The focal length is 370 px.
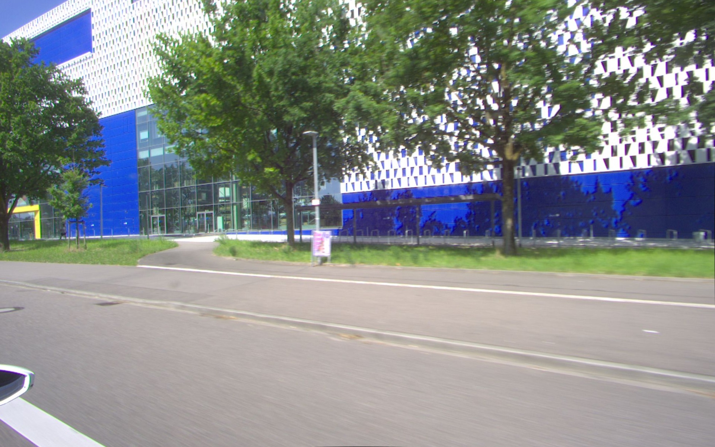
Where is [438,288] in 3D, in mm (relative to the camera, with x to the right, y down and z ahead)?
(1841, 1279, 8319)

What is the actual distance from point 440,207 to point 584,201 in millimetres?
9631

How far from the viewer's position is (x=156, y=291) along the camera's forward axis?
29.4 feet

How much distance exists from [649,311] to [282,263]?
1114 cm

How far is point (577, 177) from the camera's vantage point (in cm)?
2456

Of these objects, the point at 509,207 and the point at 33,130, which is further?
the point at 33,130

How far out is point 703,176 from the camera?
21676 mm

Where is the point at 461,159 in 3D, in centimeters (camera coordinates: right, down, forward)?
(434, -286, 1535)

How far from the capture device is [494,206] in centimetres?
2688

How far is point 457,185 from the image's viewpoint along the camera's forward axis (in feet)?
92.4

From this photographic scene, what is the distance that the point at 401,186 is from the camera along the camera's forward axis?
30.2 meters

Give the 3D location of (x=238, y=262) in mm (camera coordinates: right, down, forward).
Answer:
(-4759, 1243, 14602)

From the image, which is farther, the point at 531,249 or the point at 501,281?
the point at 531,249

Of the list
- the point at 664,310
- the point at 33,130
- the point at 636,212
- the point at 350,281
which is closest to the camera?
the point at 664,310

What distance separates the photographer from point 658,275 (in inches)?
336

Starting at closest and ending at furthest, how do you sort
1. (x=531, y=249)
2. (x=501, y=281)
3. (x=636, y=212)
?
1. (x=501, y=281)
2. (x=531, y=249)
3. (x=636, y=212)

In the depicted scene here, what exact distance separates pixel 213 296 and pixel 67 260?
46.6 ft

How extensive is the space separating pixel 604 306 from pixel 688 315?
107cm

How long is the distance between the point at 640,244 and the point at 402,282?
16194 mm

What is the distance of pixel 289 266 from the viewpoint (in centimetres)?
1291

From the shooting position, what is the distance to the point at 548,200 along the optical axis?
25.4m

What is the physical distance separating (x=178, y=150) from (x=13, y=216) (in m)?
19.7

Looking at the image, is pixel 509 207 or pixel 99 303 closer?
pixel 99 303
